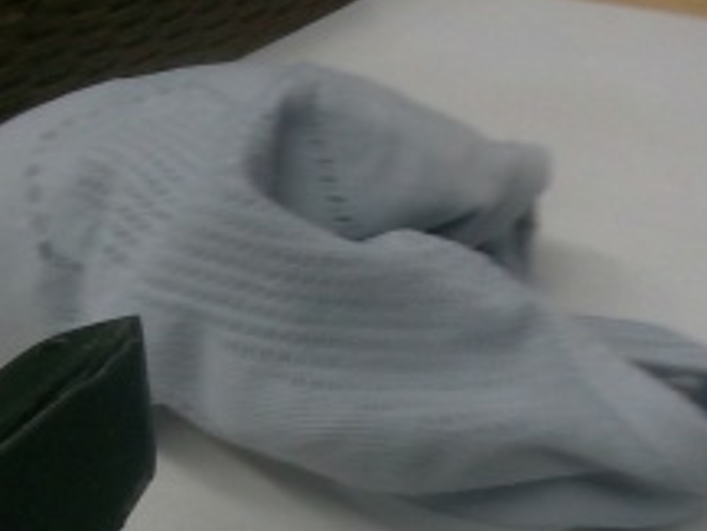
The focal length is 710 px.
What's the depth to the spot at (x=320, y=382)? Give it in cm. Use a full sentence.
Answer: In camera coordinates, the spot at (x=320, y=382) has a depth of 14.2 centimeters.
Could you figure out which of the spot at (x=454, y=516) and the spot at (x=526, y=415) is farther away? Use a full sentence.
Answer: Seen from the camera, of the spot at (x=454, y=516) and the spot at (x=526, y=415) the further one is the spot at (x=454, y=516).
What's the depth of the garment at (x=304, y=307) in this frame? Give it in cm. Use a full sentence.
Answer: From the viewpoint of this photo, the garment at (x=304, y=307) is 14.2 centimeters away.
